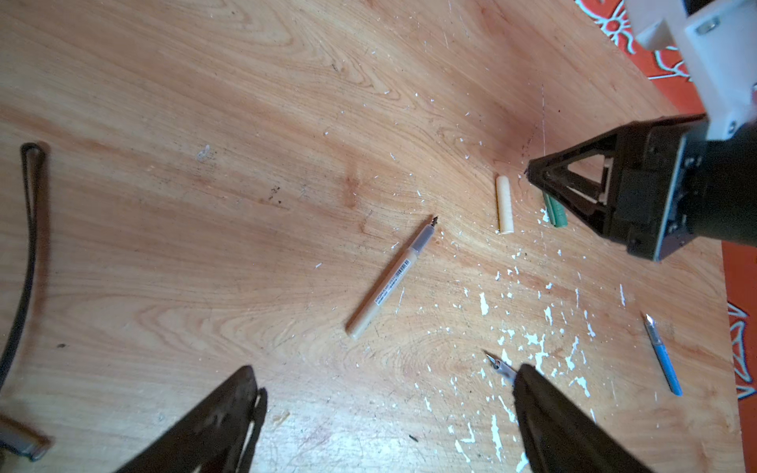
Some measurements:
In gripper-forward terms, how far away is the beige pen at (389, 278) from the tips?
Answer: 11.4 centimeters
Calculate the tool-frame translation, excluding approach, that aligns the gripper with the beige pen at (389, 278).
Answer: right by 0.6 centimeters, then down by 4.4 centimeters
